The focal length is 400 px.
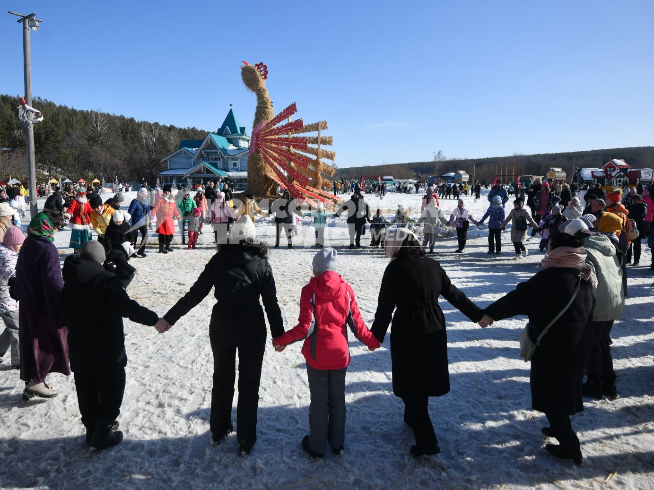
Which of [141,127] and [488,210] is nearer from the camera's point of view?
[488,210]

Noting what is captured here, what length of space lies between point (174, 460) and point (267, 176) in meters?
12.8

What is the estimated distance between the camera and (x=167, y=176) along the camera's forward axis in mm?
47545

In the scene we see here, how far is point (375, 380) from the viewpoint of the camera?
4096mm

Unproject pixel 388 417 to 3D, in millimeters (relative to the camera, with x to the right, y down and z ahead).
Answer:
(500, 1430, 3504)

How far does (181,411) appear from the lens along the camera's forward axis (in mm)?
3468

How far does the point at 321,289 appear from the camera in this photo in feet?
8.96

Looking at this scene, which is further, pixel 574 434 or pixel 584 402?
pixel 584 402

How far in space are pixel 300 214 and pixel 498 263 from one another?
6.96m

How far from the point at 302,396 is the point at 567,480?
2037 millimetres

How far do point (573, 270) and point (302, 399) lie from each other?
2416mm

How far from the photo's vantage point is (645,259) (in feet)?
33.9

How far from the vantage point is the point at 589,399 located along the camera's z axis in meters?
3.90

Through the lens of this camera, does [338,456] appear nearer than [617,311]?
Yes

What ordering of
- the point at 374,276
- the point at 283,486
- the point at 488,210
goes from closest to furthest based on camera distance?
the point at 283,486 → the point at 374,276 → the point at 488,210

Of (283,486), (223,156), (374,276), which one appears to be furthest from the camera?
(223,156)

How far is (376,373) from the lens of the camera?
166 inches

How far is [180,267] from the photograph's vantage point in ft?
28.4

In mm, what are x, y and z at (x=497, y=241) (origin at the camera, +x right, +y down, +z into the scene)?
(4222, -126, 10476)

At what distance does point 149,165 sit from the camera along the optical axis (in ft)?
185

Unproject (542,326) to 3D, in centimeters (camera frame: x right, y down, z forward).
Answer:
(145, 55, 290)

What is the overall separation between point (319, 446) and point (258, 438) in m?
0.54

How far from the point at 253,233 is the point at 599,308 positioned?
2873 millimetres
